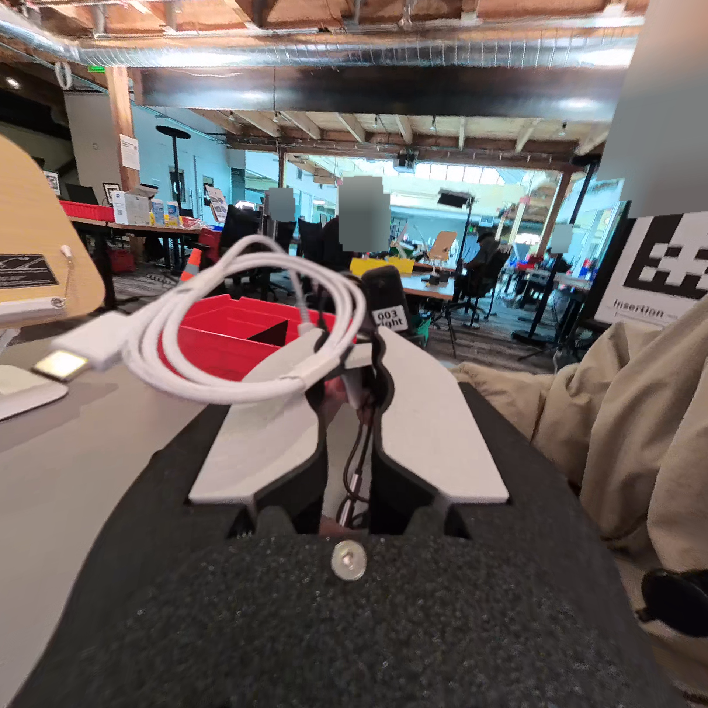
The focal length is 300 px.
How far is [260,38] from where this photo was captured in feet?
10.762

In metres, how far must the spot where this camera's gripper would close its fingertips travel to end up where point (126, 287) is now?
4.465

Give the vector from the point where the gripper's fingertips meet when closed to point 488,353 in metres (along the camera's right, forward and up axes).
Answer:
(1.350, 2.838, -0.004)

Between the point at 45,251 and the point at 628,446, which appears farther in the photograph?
the point at 45,251

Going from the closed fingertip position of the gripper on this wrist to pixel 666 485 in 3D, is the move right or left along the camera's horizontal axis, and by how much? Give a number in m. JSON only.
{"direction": "right", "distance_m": 0.253}

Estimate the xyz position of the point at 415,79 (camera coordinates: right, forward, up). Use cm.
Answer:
(71.4, 343.2, 317.6)

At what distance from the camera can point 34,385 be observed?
407 millimetres

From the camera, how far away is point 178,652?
0.040 meters

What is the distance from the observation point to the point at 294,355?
0.106m

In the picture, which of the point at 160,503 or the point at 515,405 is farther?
the point at 515,405

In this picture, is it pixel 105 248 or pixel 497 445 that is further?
pixel 105 248

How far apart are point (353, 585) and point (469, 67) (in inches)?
184.12

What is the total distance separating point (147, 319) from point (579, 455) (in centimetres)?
41.2

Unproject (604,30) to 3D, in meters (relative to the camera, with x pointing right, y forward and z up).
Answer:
(2.124, 2.522, 2.750)

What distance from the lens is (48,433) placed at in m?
0.334

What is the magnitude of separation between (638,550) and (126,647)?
0.425m

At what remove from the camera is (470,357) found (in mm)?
2781

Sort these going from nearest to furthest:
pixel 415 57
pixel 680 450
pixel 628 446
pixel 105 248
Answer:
pixel 680 450
pixel 628 446
pixel 105 248
pixel 415 57

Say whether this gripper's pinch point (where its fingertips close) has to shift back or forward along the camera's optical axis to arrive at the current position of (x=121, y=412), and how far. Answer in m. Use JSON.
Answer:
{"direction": "forward", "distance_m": 0.242}

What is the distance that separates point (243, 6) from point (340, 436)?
198.20 inches

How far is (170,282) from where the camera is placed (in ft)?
13.509

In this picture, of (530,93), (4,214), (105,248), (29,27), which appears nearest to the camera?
(4,214)

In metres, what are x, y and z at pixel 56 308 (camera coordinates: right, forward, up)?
(-0.348, 0.348, 0.054)

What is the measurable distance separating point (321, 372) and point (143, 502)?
2.03 inches

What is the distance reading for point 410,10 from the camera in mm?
3004

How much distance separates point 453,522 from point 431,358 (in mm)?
55

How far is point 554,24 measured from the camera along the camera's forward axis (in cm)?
267.4
